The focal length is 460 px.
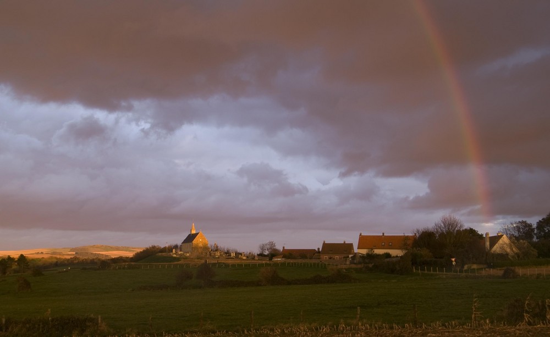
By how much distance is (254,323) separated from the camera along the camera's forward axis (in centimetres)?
2653

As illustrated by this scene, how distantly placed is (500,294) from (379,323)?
2003 cm

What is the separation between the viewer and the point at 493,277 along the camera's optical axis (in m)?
55.3

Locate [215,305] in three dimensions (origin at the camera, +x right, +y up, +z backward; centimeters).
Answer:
(-496, -1154, -3891)

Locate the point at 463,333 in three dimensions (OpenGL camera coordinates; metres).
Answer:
(5.99, -5.25, -14.74)

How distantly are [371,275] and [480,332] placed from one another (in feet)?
200

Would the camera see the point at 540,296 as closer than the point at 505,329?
No

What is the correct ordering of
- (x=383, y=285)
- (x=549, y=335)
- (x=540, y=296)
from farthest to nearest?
(x=383, y=285) > (x=540, y=296) > (x=549, y=335)

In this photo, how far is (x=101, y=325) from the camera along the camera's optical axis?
2700 cm

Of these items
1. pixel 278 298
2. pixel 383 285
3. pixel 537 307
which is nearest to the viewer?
pixel 537 307

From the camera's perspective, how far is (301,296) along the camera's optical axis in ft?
145

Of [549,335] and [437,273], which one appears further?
[437,273]

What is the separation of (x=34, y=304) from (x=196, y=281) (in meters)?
27.0

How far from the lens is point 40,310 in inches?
1578

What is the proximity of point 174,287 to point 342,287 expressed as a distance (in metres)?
26.0

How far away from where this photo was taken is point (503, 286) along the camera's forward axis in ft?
139

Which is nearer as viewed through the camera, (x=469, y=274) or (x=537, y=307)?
(x=537, y=307)

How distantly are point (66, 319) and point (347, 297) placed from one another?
75.6 ft

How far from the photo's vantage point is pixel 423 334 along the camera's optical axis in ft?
49.0

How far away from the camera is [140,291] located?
207 feet

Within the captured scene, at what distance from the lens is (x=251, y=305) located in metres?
38.2

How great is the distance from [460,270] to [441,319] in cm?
5161

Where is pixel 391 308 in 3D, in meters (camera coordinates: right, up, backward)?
(8.23, -9.87, -32.62)
